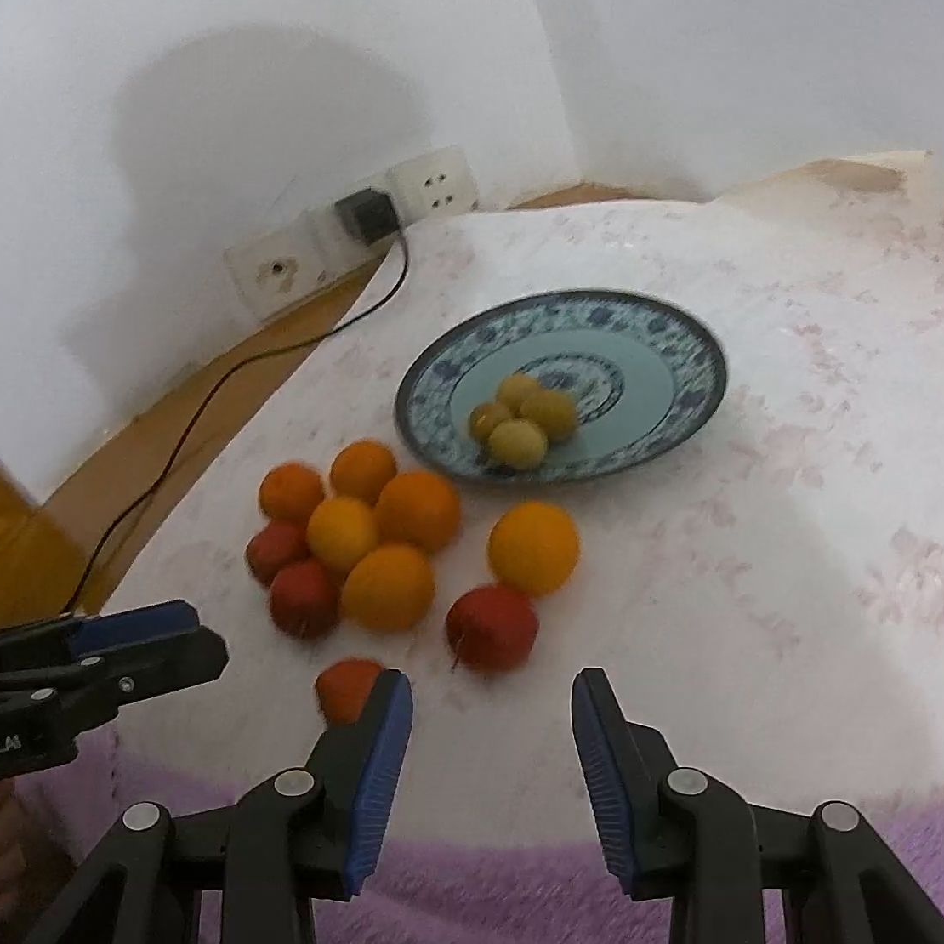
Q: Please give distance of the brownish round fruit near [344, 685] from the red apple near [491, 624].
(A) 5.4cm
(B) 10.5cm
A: A
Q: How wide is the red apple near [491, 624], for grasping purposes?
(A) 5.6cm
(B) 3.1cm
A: B
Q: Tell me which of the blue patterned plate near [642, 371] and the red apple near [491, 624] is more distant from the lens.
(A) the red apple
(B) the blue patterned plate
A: B
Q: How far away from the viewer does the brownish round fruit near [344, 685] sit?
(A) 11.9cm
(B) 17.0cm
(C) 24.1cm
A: B
